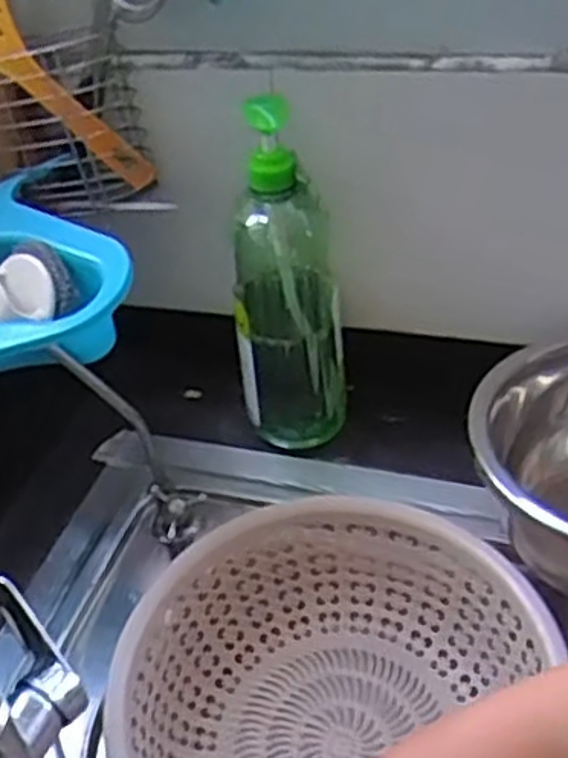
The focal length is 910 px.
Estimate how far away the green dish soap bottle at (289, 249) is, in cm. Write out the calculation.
Endpoints: (265, 92), (301, 451)
Actual size ≈ 29.1 cm
Size in pixels = sqrt((301 - 265)^2 + (451 - 92)^2) = 361 px
Distance = focal length * actual size / size in pixels = 910 * 29.1 / 361 = 73.4 cm
